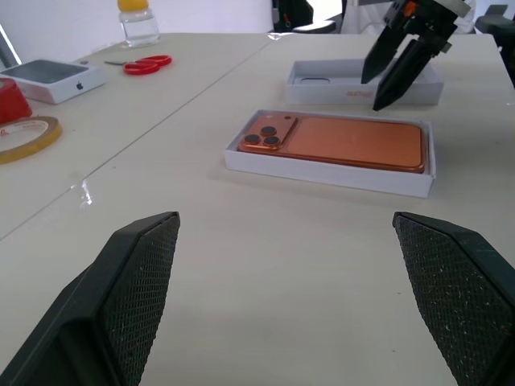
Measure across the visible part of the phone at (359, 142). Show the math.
Actual span ≈ 16.0 cm
Endpoints: (246, 131), (424, 149)
Span in pixels = √((424 − 246)² + (149 − 131)²) = 179 px
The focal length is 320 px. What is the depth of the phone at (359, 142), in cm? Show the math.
Distance from the camera = focal length × actual span ÷ span in pixels = 320 × 16.0 ÷ 179 = 28.6 cm
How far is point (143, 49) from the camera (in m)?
0.715
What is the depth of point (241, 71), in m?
0.515
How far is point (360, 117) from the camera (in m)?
0.312
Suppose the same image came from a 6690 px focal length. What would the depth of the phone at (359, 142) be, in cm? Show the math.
Distance from the camera = focal length × actual span ÷ span in pixels = 6690 × 16.0 ÷ 179 = 598.0 cm
